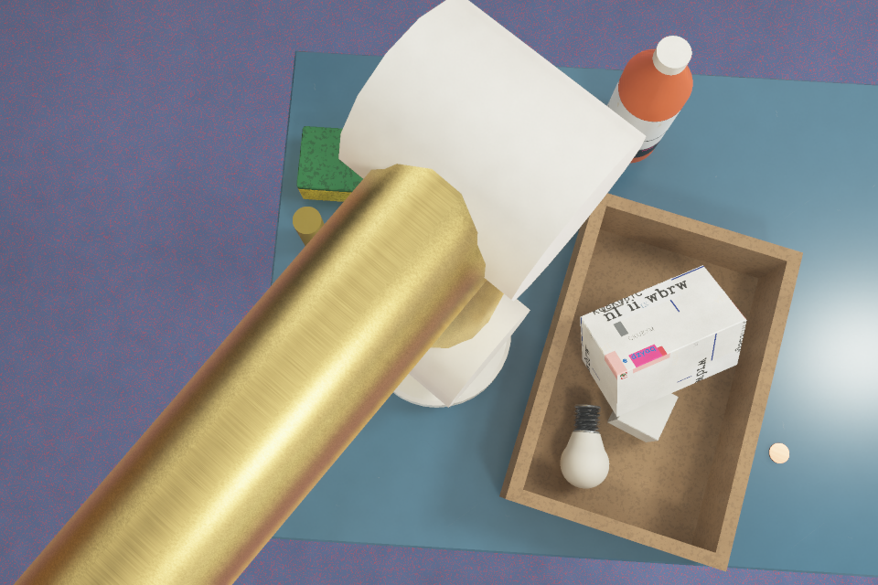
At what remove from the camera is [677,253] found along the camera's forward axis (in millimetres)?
868

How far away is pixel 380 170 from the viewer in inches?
16.83

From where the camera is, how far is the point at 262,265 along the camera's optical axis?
1829 mm

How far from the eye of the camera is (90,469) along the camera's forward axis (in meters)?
1.740

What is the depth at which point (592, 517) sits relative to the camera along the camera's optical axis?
29.28 inches

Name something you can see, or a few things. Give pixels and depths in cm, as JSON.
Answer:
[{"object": "coin", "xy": [778, 452], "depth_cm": 82.8}, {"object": "bottle", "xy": [654, 90], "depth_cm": 75.1}]

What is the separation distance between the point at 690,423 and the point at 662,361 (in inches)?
5.44

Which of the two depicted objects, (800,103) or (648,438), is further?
(800,103)

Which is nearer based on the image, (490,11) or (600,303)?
(600,303)

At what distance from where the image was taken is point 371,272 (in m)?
0.405

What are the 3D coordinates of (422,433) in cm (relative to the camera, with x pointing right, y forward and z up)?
(-1.6, 83.2, -13.9)

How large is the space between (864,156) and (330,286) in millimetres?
713

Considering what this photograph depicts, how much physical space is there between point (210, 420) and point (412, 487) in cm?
44.9

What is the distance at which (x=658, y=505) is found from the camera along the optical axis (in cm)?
81.6

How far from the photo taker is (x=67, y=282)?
1.820m

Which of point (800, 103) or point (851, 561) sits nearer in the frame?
point (851, 561)

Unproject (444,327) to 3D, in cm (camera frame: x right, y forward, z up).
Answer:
(0.3, 43.8, -1.8)

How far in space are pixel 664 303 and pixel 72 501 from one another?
142.1 cm
